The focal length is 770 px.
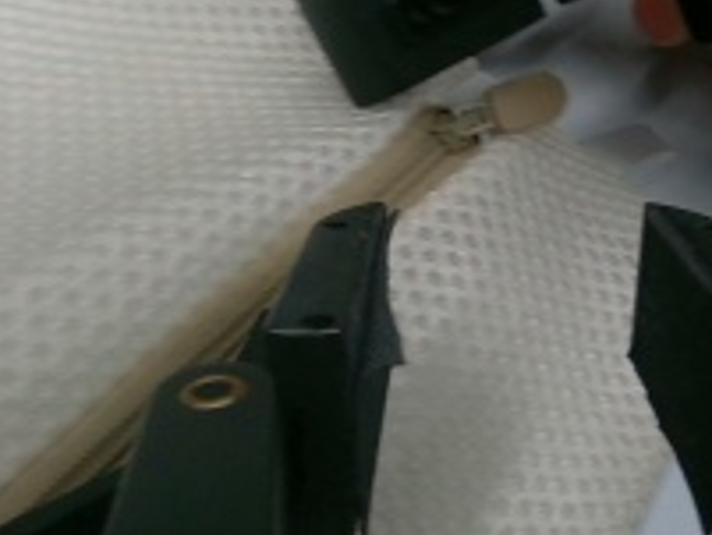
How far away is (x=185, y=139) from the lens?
154 mm

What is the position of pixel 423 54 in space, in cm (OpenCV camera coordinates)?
(1.3, -4.2, 15.0)

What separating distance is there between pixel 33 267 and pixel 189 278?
25 mm

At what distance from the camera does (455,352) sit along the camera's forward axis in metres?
0.147

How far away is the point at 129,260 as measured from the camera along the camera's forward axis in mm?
137

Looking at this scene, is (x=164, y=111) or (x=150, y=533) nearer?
(x=150, y=533)

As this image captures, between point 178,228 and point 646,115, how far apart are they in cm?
12.4

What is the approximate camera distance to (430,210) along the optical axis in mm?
155

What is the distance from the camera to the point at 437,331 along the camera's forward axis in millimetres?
147

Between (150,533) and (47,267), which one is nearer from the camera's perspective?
(150,533)

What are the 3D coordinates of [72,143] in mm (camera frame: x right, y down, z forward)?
(-53, -23, 149)

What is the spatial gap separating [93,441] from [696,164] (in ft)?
0.505

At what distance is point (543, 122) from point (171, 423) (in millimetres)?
130

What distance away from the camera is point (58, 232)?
0.139m

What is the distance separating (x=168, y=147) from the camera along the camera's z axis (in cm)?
15.3

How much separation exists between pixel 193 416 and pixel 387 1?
0.103 meters

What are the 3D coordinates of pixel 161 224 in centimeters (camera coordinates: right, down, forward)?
(-3.4, -0.8, 14.1)

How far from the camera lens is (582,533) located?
0.139m

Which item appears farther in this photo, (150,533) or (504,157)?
(504,157)

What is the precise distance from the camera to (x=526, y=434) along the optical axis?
0.144m
